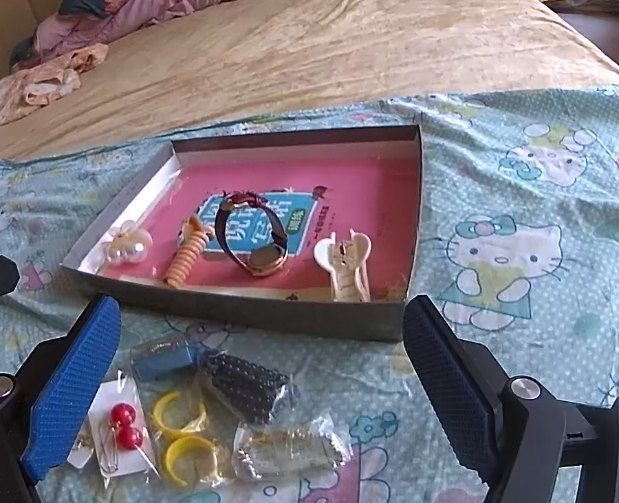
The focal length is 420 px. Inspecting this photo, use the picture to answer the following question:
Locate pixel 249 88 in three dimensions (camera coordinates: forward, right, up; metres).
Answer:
(0.658, -0.097, 0.269)

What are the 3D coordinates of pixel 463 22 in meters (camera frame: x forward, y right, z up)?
(0.718, 0.324, 0.442)

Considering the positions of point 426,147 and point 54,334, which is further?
point 426,147

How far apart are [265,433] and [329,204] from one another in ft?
0.727

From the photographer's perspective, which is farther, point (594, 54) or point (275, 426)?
point (594, 54)

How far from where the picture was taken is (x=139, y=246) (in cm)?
37.2

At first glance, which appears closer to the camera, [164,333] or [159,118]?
[164,333]

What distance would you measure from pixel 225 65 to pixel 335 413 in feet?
2.396

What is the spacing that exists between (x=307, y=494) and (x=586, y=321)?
0.688 feet

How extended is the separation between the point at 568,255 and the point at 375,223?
0.167 m

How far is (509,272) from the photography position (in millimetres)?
290

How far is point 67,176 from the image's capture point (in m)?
0.554

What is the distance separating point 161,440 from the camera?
9.86 inches

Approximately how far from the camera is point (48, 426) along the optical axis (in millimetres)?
68

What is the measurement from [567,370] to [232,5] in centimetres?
148.0

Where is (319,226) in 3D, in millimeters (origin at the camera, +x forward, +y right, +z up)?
(371, 9, 22)

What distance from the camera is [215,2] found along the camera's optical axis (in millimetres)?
1344

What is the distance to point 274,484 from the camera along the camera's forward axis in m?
0.228

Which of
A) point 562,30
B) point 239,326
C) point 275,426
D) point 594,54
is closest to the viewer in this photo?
point 275,426

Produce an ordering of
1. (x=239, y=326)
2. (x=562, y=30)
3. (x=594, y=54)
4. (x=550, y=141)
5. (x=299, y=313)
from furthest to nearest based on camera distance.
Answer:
(x=562, y=30) → (x=594, y=54) → (x=550, y=141) → (x=239, y=326) → (x=299, y=313)

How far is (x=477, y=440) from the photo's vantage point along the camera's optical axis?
0.244 feet

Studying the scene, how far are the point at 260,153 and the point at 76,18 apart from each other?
1.324 metres

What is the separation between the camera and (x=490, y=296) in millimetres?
281
